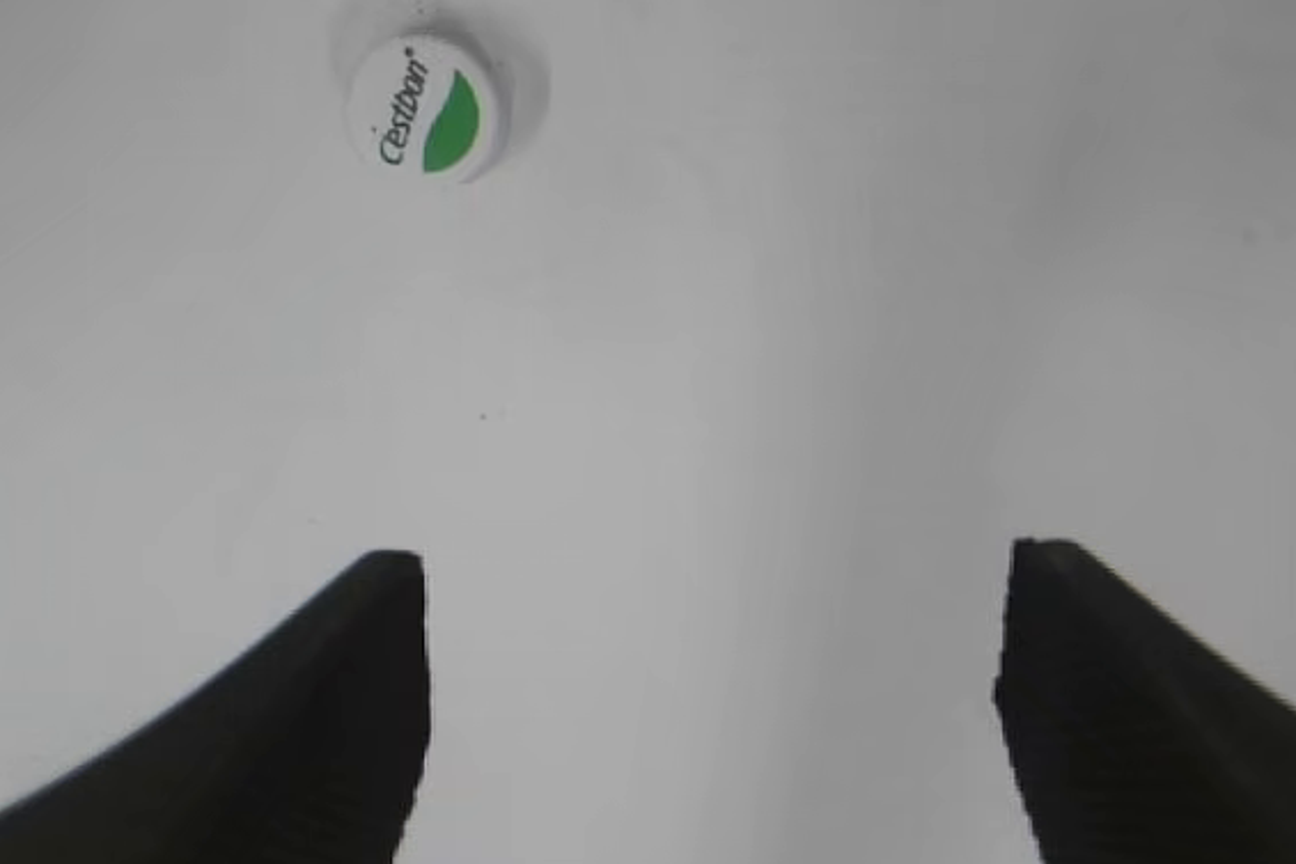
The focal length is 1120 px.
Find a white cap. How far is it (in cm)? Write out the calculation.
Location: (425, 108)
Endpoints: (349, 97), (506, 117)
Apparent size = √((506 − 349)² + (117 − 97)²) = 158 px
Physical size ≈ 3.1 cm
Depth = focal length × physical size / apparent size = 1120 × 3.1 / 158 = 22.0 cm
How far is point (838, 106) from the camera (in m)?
0.235
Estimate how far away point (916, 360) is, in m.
0.251
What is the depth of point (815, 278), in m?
0.245
